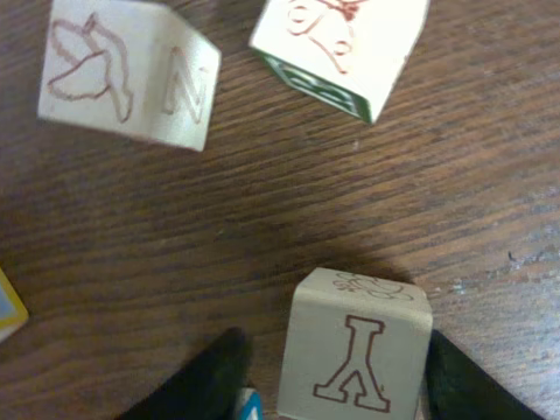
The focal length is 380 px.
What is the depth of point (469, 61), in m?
0.111
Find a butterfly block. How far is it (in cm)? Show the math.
Location: (362, 319)
Opposite edges: (287, 339), (424, 362)
Span in the image = √((424 − 287)² + (362 − 339)²) = 139 px
Real span ≈ 3.1 cm
Depth = focal length × real span ÷ span in the image = 380 × 3.1 ÷ 139 = 8.5 cm
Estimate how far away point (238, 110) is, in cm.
12.2
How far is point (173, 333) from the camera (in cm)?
12.7
